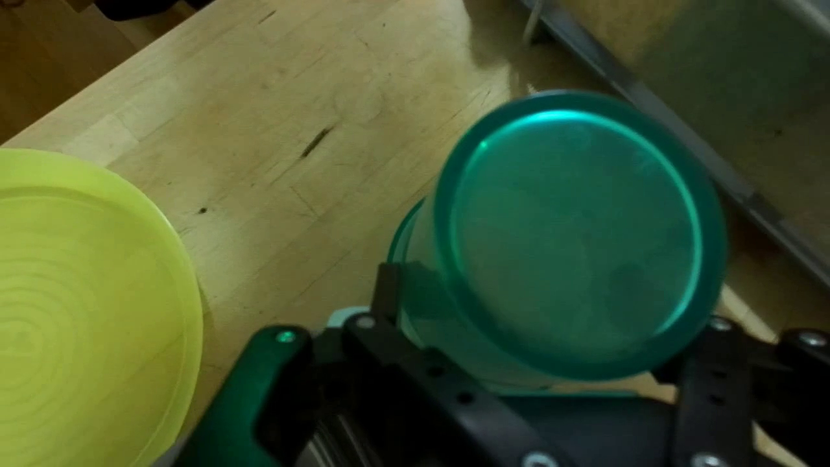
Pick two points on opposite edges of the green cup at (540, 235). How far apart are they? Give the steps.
Physical span ≈ 6.3 cm
Edges: (444, 167), (690, 341)
Apparent span = √((690 − 444)² + (341 − 167)²) = 301 px
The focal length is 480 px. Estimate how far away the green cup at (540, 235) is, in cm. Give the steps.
Distance from the camera = focal length × physical span ÷ apparent span = 480 × 6.3 ÷ 301 = 10.0 cm
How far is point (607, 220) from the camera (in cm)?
10.4
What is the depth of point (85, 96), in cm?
25.0
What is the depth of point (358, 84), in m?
0.263
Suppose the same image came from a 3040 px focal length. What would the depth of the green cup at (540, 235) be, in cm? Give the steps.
Distance from the camera = focal length × physical span ÷ apparent span = 3040 × 6.3 ÷ 301 = 63.6 cm
